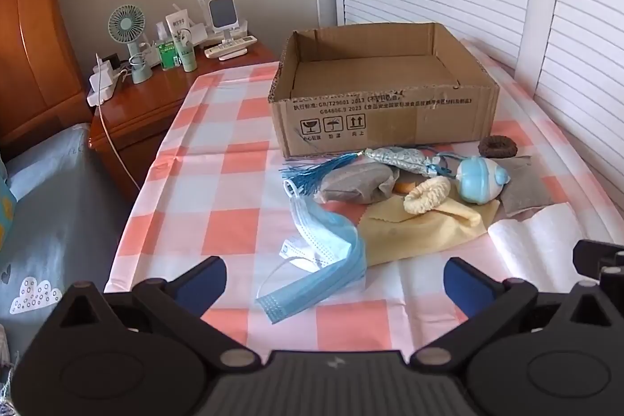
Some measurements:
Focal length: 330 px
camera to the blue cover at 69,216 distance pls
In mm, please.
Roughly 460 mm.
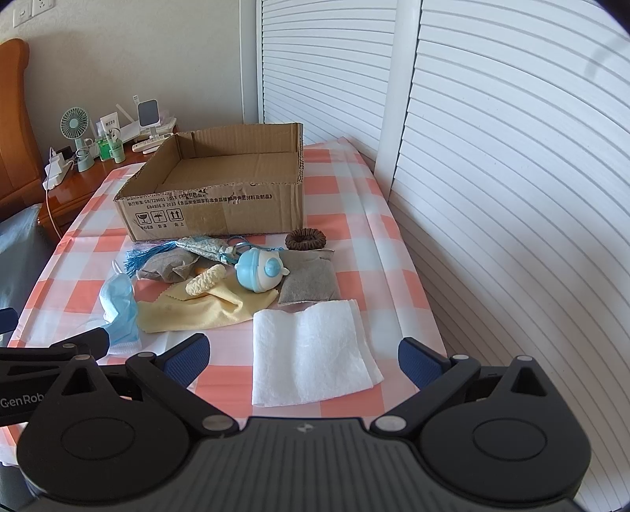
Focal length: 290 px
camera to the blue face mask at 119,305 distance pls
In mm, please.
Roughly 250 mm.
